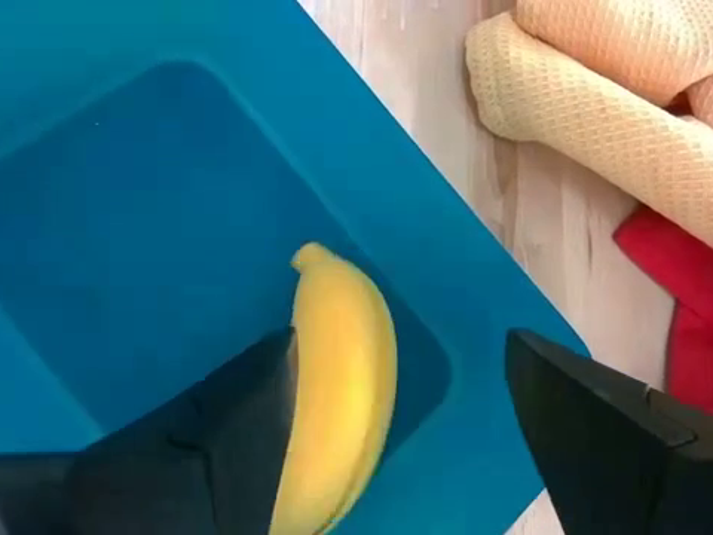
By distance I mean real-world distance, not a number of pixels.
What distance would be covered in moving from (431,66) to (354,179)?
3.09 inches

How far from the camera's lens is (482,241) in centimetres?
12.5

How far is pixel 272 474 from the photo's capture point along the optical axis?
0.086m

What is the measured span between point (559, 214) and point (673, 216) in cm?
4.2

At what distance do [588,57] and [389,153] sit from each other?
0.358ft

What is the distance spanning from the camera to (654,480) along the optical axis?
60 millimetres

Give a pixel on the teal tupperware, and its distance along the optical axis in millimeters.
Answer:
[119,208], 169 millimeters

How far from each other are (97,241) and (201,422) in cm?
12.4

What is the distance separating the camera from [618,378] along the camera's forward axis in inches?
3.09

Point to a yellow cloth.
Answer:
[669,103]

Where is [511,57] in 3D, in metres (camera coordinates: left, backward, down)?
(-0.061, -0.189, -0.083)

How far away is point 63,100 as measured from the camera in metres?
0.167

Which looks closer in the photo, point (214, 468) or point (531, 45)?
point (214, 468)

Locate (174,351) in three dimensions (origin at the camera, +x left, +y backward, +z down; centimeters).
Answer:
(6.1, -16.4, 2.8)

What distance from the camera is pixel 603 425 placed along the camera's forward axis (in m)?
0.070

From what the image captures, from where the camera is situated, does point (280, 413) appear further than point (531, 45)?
No

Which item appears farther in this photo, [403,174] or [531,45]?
[531,45]

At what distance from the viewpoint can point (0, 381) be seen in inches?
6.02

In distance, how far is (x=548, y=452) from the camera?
0.285 ft
